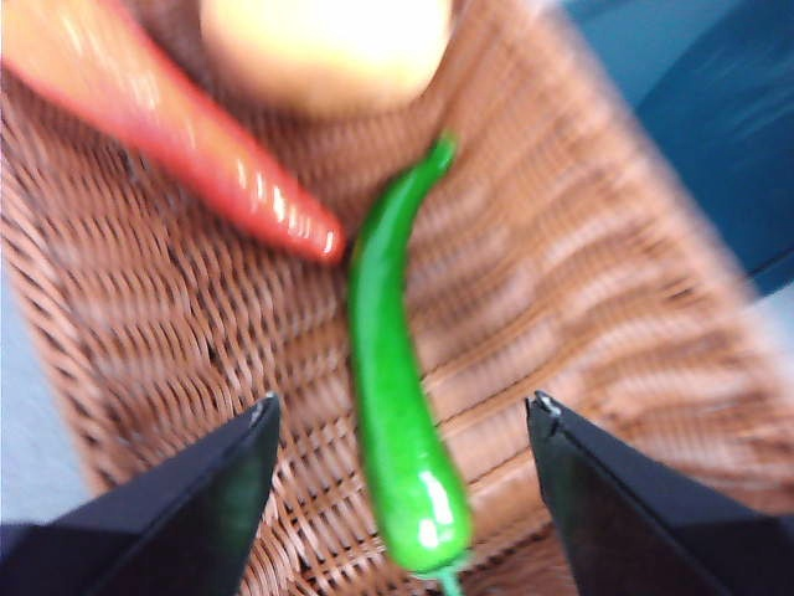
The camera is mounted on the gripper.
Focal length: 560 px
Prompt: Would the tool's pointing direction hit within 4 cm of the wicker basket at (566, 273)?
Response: Nope

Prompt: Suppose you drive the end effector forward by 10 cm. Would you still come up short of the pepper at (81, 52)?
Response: Nope

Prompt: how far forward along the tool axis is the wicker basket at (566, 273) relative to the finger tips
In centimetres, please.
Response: 9.1

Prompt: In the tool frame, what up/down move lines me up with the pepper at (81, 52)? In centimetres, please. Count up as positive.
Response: 8.2

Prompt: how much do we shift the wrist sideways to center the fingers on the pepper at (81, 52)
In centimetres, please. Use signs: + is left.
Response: 10.5

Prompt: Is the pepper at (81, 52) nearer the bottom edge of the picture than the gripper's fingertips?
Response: Nope

